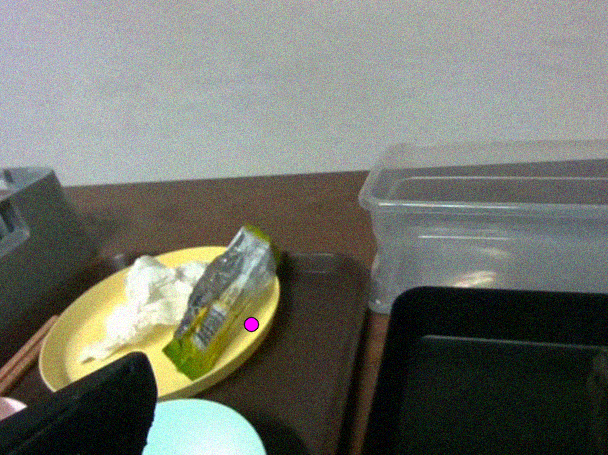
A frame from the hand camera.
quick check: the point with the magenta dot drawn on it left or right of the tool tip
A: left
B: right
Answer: A
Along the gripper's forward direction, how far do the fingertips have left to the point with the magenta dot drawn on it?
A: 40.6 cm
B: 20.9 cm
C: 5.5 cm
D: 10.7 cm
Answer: B
